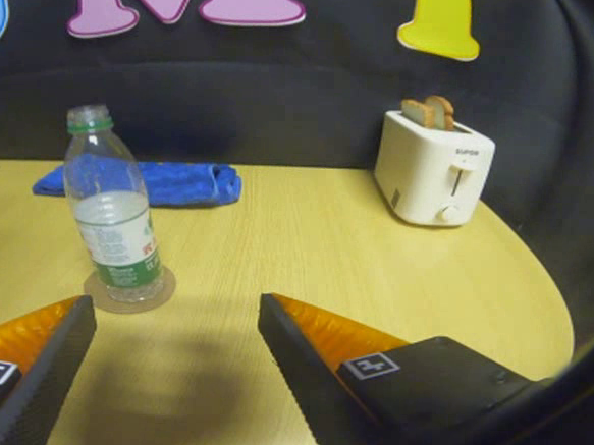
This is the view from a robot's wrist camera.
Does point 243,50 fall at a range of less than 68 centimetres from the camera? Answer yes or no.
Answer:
yes
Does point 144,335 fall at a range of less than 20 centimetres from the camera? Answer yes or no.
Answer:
no
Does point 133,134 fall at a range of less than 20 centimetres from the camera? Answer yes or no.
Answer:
no
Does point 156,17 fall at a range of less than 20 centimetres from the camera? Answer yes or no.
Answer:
no
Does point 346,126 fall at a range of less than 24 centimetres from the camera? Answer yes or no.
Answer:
no
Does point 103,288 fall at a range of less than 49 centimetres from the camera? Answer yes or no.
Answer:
yes
